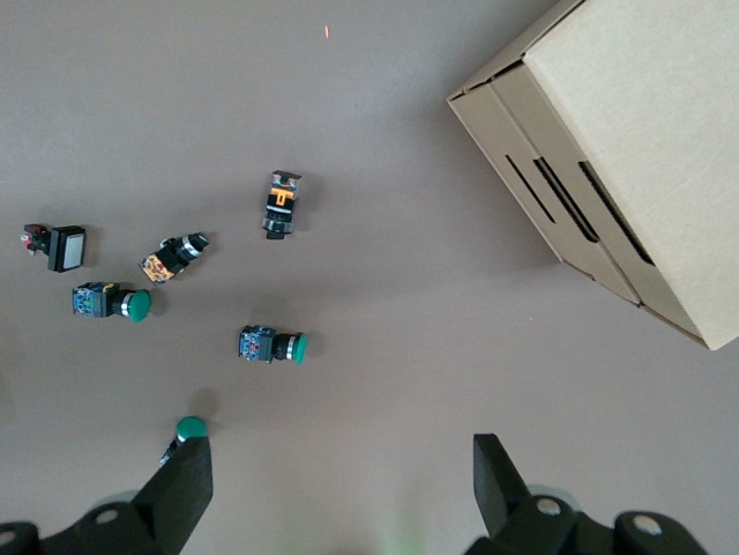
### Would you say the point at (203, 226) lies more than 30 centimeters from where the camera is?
yes

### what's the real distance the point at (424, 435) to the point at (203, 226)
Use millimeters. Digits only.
399

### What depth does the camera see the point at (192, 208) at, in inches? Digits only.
20.5

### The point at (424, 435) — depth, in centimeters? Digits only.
61.7

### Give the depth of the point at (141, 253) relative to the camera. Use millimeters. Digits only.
534

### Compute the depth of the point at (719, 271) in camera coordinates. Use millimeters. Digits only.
292

